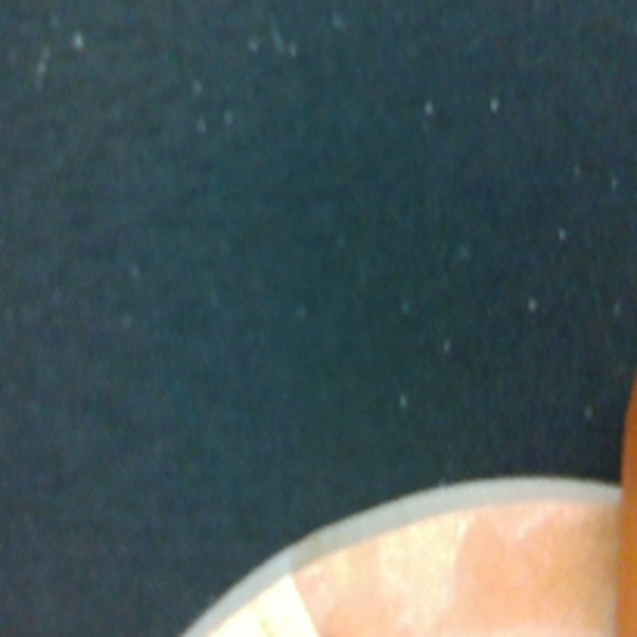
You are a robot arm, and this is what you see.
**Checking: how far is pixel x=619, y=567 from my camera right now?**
That's 69 mm.

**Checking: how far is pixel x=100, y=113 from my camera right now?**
That's 79 mm.

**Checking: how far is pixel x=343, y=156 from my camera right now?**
That's 80 mm.

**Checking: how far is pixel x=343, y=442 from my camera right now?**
That's 81 mm.

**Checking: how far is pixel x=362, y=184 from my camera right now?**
That's 80 mm.

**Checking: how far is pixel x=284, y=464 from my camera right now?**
That's 81 mm.

